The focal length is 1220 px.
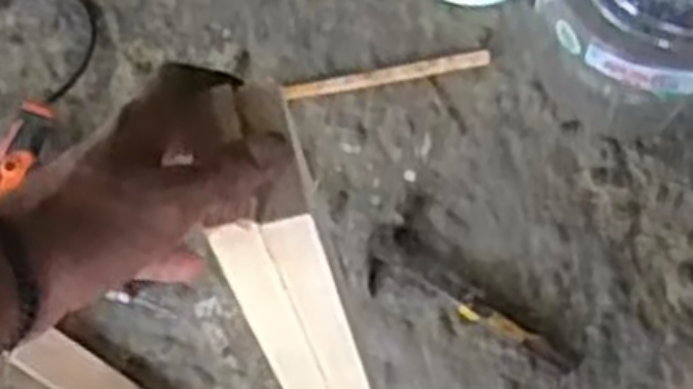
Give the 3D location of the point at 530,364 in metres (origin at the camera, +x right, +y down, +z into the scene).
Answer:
(0.202, 0.186, 1.327)

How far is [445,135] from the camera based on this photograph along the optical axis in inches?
56.44

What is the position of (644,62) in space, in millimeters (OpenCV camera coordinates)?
(309, -137, 1247)

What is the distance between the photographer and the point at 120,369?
52.33 inches

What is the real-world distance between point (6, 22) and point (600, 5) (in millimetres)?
707

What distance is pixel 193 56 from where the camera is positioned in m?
1.472

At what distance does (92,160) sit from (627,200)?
102.6 centimetres

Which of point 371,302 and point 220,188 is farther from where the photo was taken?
point 371,302

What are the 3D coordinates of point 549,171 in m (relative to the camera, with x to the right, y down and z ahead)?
(0.236, -0.027, 1.406)

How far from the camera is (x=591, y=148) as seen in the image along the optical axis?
1422 millimetres

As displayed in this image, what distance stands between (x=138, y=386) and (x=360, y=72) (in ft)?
1.463

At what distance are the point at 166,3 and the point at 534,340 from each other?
0.598 metres

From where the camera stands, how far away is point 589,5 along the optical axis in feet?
4.072

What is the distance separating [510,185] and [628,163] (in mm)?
142

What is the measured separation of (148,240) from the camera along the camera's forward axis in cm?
44.4

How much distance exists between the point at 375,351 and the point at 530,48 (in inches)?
16.13

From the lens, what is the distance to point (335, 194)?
4.621 ft

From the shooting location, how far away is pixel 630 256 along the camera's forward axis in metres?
1.365

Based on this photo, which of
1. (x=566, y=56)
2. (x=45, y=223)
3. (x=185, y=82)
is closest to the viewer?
(x=45, y=223)

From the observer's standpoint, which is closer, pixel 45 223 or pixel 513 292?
pixel 45 223

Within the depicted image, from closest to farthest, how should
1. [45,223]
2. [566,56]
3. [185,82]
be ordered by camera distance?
[45,223]
[185,82]
[566,56]

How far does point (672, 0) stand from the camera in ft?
3.748
